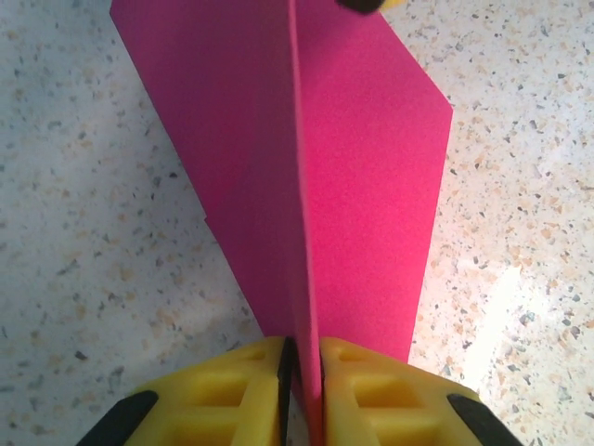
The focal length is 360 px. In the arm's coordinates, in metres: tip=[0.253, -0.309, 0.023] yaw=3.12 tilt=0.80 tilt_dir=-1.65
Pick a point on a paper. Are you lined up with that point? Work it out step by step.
Paper: at (303, 120)
Where the gripper would land if lowered straight down: (301, 355)
Error right in the picture: about 0.001 m
Error up in the picture: about 0.076 m
Picture right, in the arm's axes = (cos(yaw), sin(yaw)) = (cos(3.12), sin(3.12)) = (-1.000, 0.022)
Picture up, in the arm's axes = (-sin(yaw), cos(yaw)) = (-0.022, -1.000)
Move = error right * picture right + error up * picture up = 0.001 * (-1.000, 0.022) + 0.076 * (-0.022, -1.000) = (-0.003, -0.076) m
Goal = tip + move = (0.253, -0.309) + (-0.003, -0.076) = (0.250, -0.385) m
Length of the move = sqrt((-0.003)^2 + (-0.076)^2) = 0.076 m
Lined up (within 0.02 m)? 0.076 >= 0.02, so no
